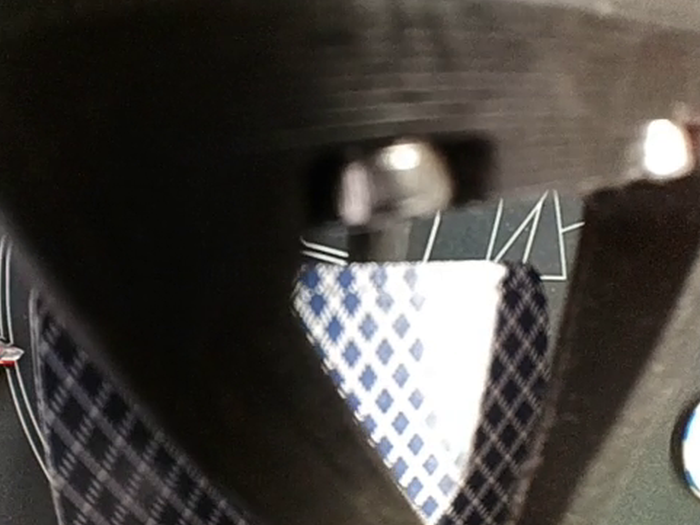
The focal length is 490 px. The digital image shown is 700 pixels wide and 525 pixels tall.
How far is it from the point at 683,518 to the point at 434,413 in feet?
0.47

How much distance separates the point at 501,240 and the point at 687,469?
10.4cm

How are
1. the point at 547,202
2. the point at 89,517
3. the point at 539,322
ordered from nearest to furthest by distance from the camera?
the point at 89,517
the point at 539,322
the point at 547,202

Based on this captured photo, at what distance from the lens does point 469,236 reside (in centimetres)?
16.9

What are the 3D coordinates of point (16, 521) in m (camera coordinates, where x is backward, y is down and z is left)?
(-0.157, 0.112, 0.143)

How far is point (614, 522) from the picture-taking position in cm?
13.0

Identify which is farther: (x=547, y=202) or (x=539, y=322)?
(x=547, y=202)

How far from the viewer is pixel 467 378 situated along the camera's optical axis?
0.185ft

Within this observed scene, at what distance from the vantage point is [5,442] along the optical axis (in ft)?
0.56

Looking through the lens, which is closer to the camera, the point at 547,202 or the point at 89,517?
the point at 89,517

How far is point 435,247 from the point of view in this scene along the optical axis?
0.556 ft

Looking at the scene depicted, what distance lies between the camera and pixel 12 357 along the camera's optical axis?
7.01 inches

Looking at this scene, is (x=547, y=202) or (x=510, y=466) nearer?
(x=510, y=466)

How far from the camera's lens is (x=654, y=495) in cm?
13.0

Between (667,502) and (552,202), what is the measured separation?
0.379 feet

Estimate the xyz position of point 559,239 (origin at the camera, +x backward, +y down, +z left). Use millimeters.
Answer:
(-164, -8, -75)

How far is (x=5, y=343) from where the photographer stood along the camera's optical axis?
0.18m

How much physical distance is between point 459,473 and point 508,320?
0.02 m

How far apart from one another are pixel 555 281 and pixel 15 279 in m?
0.23

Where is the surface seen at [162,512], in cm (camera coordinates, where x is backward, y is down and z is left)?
(-4.4, 2.6, 1.9)

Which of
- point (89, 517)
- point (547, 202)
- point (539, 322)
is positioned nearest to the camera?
point (89, 517)

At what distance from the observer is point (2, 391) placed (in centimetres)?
17.7

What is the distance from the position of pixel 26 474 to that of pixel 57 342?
0.598 feet
